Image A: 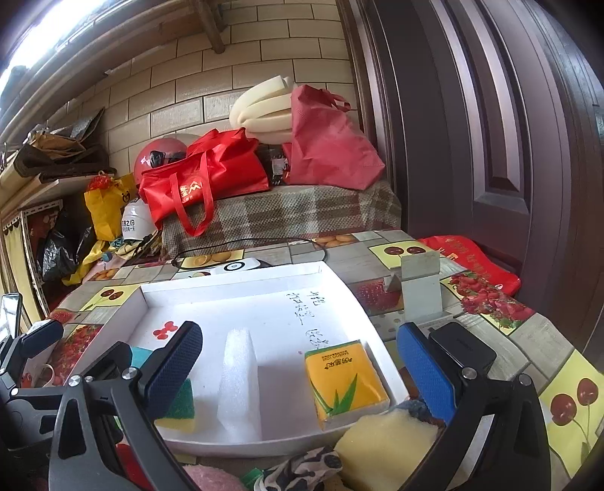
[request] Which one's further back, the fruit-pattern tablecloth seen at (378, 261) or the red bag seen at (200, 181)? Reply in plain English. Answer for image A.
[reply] Comparing the fruit-pattern tablecloth seen at (378, 261) with the red bag seen at (200, 181), the object at greater depth is the red bag.
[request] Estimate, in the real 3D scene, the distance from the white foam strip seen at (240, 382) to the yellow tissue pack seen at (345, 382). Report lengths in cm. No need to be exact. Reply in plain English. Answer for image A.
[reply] Taking depth into account, the white foam strip seen at (240, 382) and the yellow tissue pack seen at (345, 382) are 7 cm apart.
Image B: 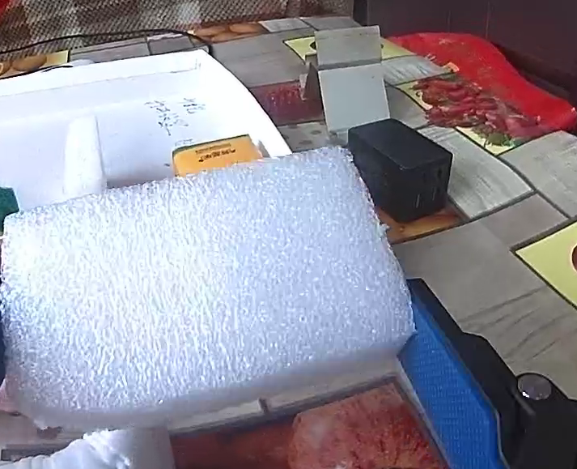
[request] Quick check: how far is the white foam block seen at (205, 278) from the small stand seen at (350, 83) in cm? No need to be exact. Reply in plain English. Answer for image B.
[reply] Measured point to point, the white foam block seen at (205, 278) and the small stand seen at (350, 83) are 31 cm apart.
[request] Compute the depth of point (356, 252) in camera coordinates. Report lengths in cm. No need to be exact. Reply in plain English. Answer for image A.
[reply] The camera sees point (356, 252) at a depth of 45 cm.
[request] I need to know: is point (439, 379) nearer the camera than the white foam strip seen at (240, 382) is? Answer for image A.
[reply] yes
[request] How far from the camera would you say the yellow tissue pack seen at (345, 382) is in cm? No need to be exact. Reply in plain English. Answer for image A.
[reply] The distance between the camera and the yellow tissue pack seen at (345, 382) comes out to 15 cm.
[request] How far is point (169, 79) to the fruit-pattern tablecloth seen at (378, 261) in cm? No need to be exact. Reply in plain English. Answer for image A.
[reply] The distance of point (169, 79) from the fruit-pattern tablecloth seen at (378, 261) is about 114 cm.
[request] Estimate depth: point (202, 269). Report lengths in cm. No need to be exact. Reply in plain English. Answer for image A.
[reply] Looking through the camera, point (202, 269) is about 46 cm away.
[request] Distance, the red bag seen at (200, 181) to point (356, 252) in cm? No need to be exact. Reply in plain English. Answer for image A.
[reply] The red bag seen at (200, 181) and point (356, 252) are 44 cm apart.
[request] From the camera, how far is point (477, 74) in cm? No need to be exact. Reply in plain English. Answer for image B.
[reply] The distance between the camera and point (477, 74) comes out to 69 cm.
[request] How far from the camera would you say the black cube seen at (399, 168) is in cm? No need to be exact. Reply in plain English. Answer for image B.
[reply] The distance between the camera and the black cube seen at (399, 168) comes out to 27 cm.
